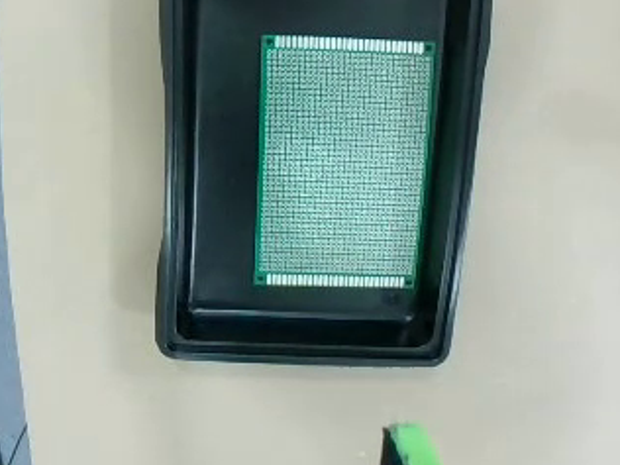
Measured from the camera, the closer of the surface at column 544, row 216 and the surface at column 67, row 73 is the surface at column 67, row 73.
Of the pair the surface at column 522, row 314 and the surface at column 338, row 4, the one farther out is the surface at column 522, row 314.
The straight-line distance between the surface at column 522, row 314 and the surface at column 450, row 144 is 4 inches.
